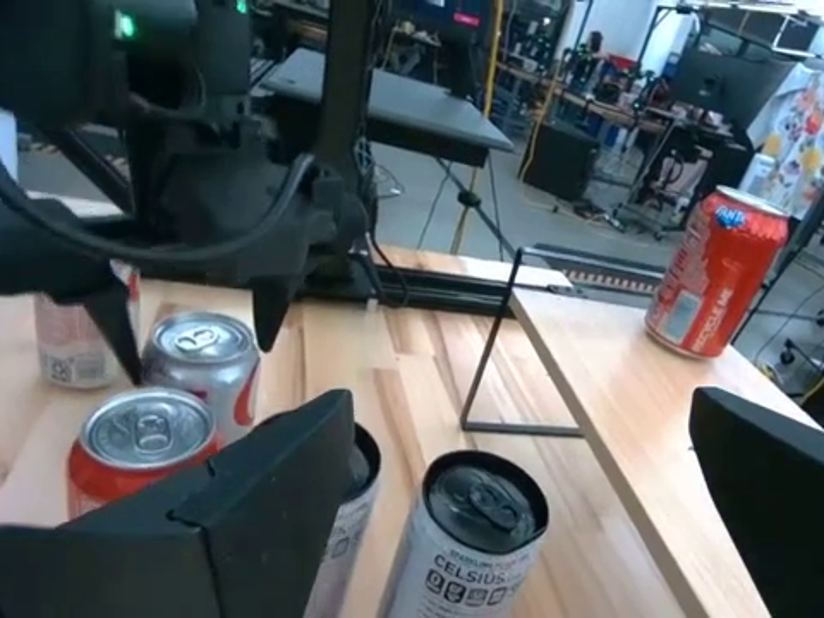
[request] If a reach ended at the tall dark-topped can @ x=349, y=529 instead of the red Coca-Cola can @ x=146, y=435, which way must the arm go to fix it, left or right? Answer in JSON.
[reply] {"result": "left"}
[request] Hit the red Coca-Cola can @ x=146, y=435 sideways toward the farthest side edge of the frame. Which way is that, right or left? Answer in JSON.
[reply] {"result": "right"}
